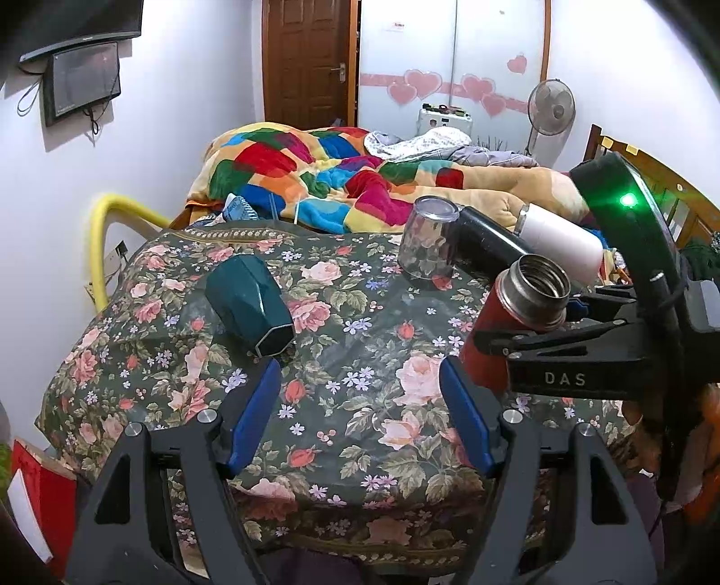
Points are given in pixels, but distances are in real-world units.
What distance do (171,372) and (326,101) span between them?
8.830 ft

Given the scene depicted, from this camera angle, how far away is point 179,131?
1.198 m

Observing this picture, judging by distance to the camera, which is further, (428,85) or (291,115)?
(291,115)

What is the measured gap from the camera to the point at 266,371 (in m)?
0.094

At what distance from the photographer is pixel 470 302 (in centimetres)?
30.2

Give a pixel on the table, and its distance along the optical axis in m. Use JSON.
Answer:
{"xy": [189, 369], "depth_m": 0.279}

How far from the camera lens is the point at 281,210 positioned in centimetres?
58.2

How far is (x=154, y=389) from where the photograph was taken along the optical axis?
0.257m

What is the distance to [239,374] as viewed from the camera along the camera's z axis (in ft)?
0.779

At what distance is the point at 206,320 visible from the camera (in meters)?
0.311

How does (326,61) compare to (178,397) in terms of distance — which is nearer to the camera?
(178,397)

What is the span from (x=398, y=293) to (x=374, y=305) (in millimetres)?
35

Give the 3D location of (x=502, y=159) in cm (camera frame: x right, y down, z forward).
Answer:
(44.2, -40.6, 71.4)

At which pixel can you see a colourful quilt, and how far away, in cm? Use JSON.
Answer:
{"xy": [315, 176], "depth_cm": 77.0}

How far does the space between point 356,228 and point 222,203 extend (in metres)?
0.399

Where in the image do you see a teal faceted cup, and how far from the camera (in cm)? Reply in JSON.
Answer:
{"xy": [250, 304], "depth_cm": 22.4}

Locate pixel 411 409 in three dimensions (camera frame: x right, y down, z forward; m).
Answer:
(0.043, 0.101, 0.217)

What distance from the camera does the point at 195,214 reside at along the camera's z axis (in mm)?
695

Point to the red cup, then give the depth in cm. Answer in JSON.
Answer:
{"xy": [518, 315], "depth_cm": 15.4}

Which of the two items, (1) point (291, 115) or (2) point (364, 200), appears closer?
(2) point (364, 200)

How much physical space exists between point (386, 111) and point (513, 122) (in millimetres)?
1039

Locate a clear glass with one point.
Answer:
(428, 245)
